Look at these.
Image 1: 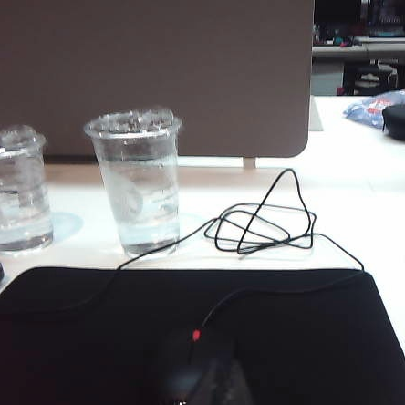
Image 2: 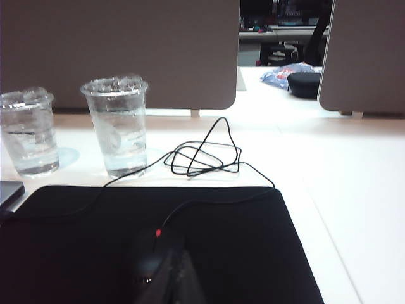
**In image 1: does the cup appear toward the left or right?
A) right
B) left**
B) left

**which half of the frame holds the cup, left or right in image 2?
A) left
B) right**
A) left

